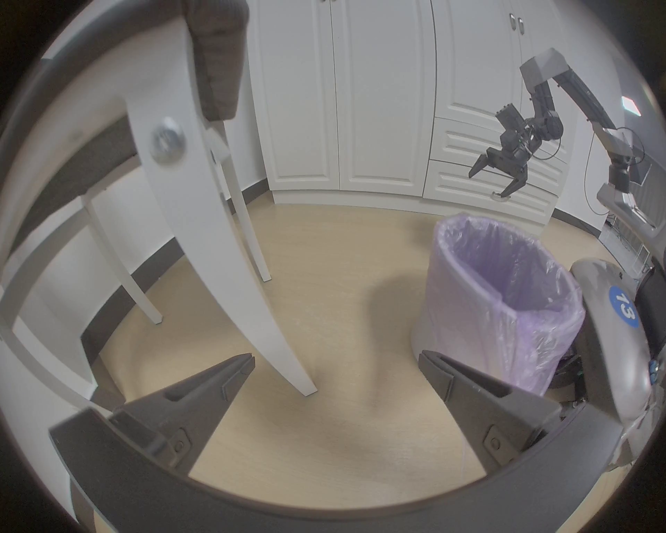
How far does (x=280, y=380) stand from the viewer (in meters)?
0.302

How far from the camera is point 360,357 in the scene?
33.3cm

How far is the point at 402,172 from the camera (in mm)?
705

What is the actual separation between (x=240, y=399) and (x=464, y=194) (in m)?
1.062

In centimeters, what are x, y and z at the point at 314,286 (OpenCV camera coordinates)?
(-4.7, 5.1, 48.9)

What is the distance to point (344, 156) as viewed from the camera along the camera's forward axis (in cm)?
72.5

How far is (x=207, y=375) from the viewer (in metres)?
0.060

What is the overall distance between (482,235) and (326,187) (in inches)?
29.07

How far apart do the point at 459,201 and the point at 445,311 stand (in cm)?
78.4

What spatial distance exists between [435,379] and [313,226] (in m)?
0.724

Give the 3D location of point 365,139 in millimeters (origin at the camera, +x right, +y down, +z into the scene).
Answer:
(145, -540, 655)

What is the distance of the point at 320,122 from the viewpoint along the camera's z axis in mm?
645

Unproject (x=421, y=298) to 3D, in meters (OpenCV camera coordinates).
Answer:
(0.235, 0.081, 0.432)

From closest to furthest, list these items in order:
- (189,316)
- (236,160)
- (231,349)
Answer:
(231,349), (189,316), (236,160)

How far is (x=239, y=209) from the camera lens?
1.202 feet

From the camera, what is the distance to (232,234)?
7.7cm

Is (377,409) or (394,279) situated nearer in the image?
(377,409)

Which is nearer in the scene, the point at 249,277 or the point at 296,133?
the point at 249,277

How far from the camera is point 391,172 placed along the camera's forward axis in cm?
72.1

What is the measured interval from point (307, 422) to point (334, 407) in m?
0.054

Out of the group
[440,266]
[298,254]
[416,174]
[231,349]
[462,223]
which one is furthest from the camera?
[416,174]

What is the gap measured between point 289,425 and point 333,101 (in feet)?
3.317

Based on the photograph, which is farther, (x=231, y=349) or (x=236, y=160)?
(x=236, y=160)
